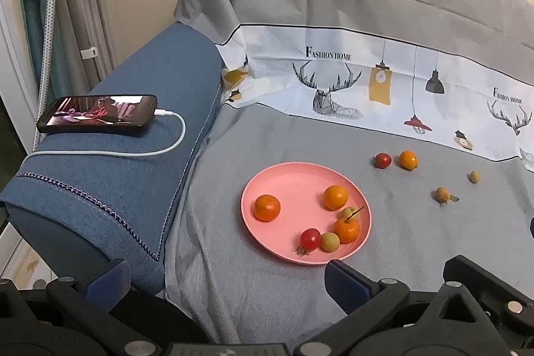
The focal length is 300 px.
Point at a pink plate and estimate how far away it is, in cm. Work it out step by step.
Location: (298, 184)
Opposite edges: (241, 197), (370, 229)
Span in the image = sqrt((370 - 241)^2 + (229 - 197)^2) = 133 px
Actual span: about 19.9 cm
Depth = focal length * actual span / span in the image = 300 * 19.9 / 133 = 44.9 cm
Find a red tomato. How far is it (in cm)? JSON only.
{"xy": [383, 159], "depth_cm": 52.1}
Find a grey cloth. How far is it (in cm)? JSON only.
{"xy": [245, 295], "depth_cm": 36.4}
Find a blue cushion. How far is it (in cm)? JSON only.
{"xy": [120, 204], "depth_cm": 30.1}
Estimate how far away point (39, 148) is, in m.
0.322
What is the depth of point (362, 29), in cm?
63.4
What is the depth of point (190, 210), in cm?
42.1
